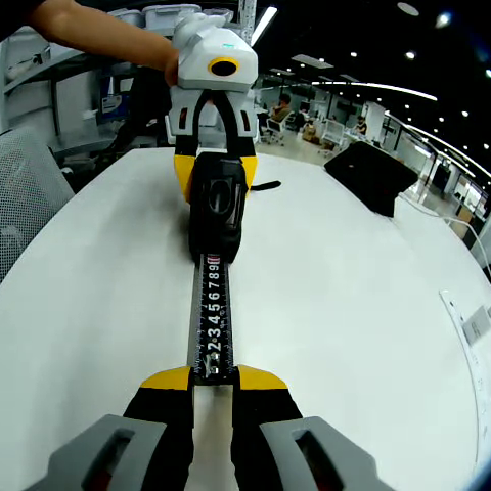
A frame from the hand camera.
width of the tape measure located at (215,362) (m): 0.022
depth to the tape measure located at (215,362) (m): 0.118
